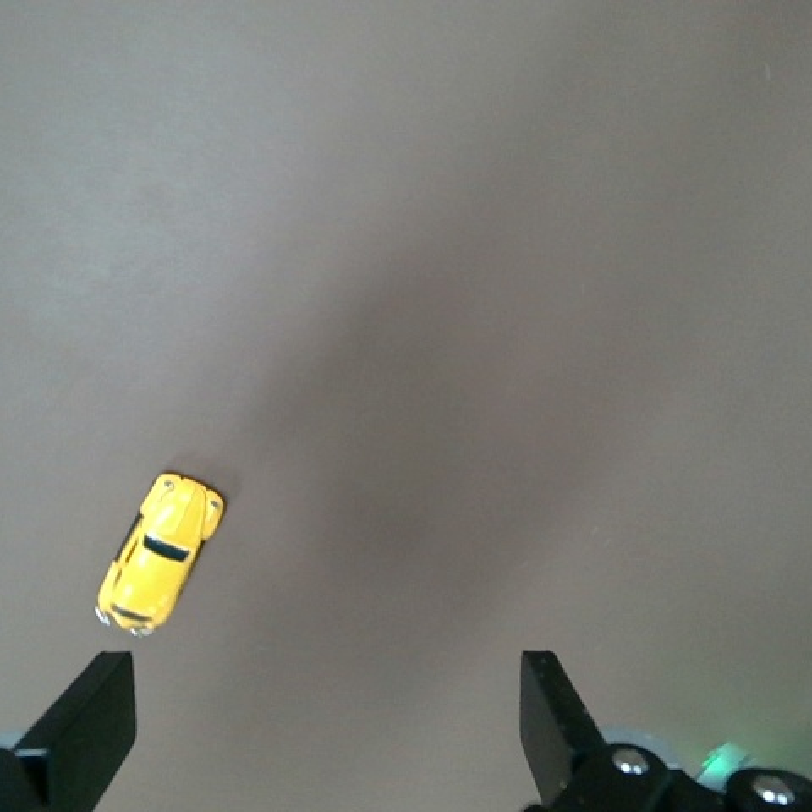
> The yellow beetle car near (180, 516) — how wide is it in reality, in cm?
About 5 centimeters.
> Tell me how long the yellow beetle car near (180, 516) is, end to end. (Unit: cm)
About 11 centimeters.
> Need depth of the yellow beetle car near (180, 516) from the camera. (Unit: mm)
About 413 millimeters.
